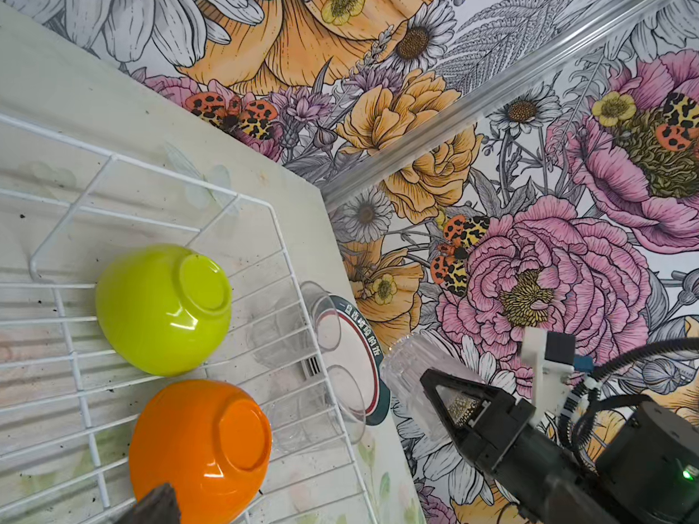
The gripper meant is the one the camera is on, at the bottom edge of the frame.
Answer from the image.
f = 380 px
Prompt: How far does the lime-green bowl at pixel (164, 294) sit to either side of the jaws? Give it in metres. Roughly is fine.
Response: Left: 0.15m

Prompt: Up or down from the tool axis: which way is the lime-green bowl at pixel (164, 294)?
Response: Down

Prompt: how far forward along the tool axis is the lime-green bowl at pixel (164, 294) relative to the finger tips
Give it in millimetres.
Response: 198mm

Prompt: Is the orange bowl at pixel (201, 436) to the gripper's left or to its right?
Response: Left

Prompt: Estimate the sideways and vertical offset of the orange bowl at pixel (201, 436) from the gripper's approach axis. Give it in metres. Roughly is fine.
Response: Left: 0.12m, down: 0.12m

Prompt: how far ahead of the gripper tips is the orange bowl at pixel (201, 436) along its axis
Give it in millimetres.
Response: 140mm

